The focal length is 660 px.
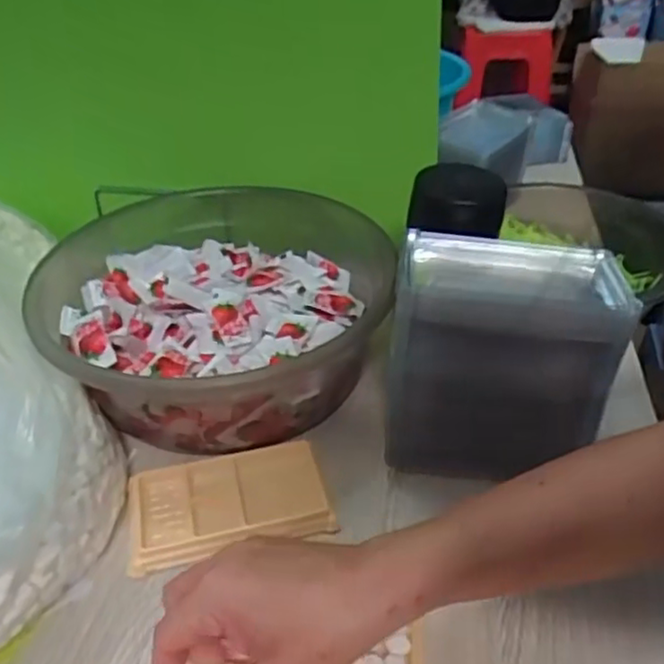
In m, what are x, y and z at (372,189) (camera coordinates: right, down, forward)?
(0.036, -0.126, 0.587)

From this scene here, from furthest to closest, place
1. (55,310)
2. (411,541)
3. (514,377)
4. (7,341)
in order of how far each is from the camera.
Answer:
1. (55,310)
2. (7,341)
3. (514,377)
4. (411,541)

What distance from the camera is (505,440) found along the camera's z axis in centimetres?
46.0

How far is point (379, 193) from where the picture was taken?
0.592 metres

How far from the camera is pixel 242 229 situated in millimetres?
665

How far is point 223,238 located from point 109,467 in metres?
0.286

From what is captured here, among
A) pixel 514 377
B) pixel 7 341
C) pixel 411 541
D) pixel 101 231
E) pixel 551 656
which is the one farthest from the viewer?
pixel 101 231

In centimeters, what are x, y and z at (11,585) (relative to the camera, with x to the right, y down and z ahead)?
(-18.4, 14.5, 37.9)

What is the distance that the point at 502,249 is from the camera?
454 mm

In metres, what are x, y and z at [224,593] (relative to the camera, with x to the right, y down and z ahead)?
(-0.051, 0.124, 0.314)

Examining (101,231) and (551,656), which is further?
(101,231)

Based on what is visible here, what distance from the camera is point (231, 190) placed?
0.652 meters

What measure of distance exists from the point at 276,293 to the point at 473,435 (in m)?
0.236

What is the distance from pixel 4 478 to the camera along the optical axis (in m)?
0.395

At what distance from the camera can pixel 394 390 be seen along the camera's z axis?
0.445 m

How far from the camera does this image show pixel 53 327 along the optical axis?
0.518 meters

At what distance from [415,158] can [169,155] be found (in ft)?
0.809

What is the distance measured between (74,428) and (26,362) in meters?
0.059

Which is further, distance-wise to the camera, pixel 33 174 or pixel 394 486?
pixel 33 174

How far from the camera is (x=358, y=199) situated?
601 mm

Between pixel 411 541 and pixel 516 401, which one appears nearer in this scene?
pixel 411 541

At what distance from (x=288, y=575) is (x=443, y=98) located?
2.642 feet

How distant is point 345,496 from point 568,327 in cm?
19.8
